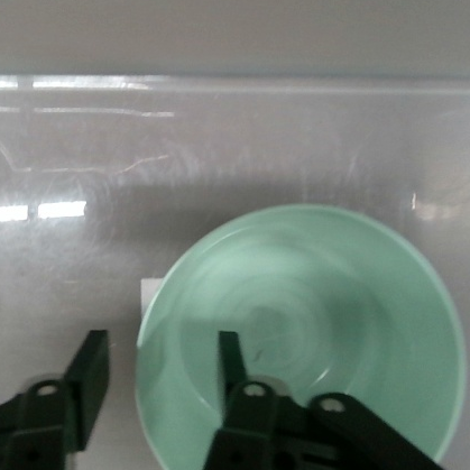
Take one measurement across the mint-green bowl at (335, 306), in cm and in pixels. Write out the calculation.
Real size ≈ 12.4 cm
Edges: (138, 344), (460, 326)
Apparent size = √((460 - 138)² + (344 - 326)²) = 323 px
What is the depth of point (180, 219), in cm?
20.6
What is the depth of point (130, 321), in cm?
20.5
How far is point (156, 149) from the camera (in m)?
0.205
